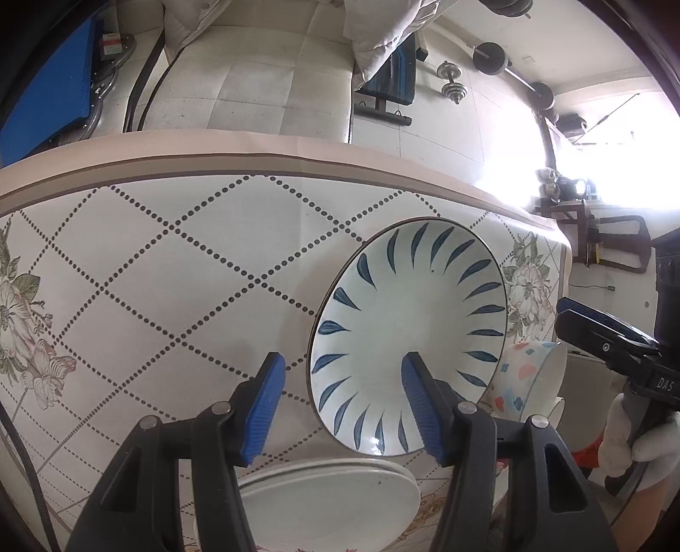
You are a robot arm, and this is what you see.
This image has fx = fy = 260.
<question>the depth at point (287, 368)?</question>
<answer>162 millimetres</answer>
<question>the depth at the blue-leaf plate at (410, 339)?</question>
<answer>196 millimetres</answer>
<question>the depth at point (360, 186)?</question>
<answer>166 millimetres</answer>
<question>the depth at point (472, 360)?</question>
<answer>213 millimetres</answer>
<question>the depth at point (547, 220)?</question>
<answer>315 millimetres</answer>
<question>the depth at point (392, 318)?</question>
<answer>186 millimetres</answer>
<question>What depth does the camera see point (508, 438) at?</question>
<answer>61 millimetres</answer>
